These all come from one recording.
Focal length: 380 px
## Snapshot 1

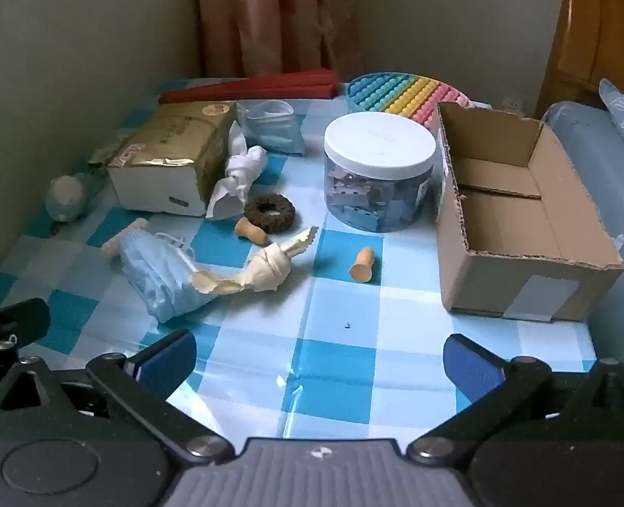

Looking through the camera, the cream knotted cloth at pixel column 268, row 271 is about 281 mm away.
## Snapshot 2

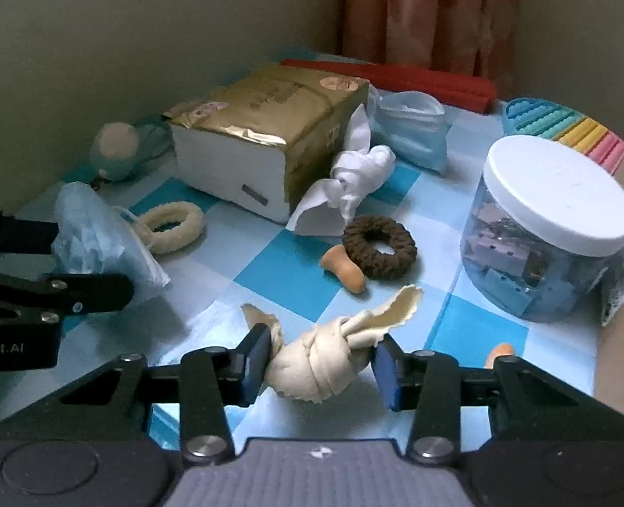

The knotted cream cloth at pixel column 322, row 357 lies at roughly 129 mm from the camera.
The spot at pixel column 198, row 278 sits 223 mm from the camera.
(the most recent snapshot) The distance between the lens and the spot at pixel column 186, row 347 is 190 mm.
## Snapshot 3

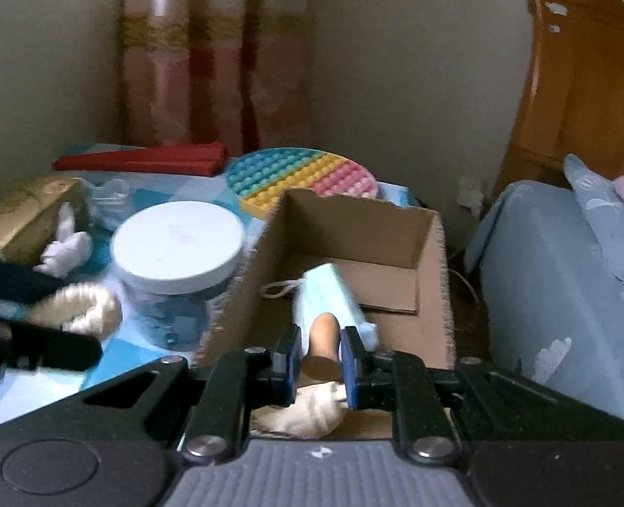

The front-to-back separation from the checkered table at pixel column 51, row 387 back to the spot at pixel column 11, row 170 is 219 mm.
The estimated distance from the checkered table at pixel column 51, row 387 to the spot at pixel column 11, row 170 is 410 mm.
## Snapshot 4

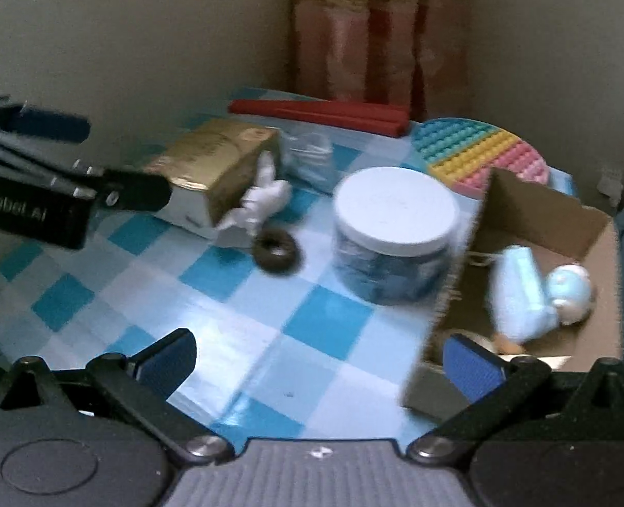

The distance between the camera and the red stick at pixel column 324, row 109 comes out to 550 mm.
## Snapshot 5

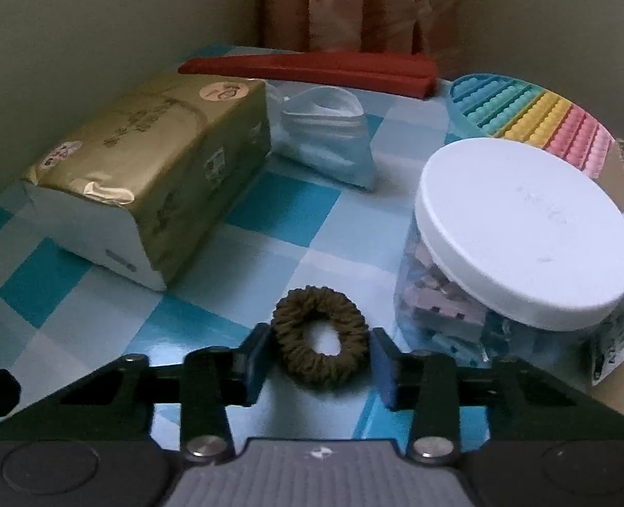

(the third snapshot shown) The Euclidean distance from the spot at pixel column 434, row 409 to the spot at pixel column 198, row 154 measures 508 mm.
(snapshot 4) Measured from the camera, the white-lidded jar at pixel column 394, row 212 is 289 mm away.
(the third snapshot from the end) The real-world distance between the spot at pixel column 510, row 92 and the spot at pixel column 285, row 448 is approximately 1234 mm.
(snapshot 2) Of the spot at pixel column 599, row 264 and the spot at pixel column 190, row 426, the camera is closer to the spot at pixel column 190, row 426.
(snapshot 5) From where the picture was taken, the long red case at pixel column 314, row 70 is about 362 mm away.
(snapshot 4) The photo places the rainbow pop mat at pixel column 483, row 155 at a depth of 475 mm.
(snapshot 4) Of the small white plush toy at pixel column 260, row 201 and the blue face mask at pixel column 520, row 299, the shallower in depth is the blue face mask.
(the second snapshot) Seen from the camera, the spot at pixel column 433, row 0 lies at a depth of 462 mm.
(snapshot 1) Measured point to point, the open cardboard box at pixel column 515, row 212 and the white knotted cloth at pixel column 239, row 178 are 284 mm apart.
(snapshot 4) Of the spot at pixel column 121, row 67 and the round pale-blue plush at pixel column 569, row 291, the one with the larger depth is the spot at pixel column 121, row 67.
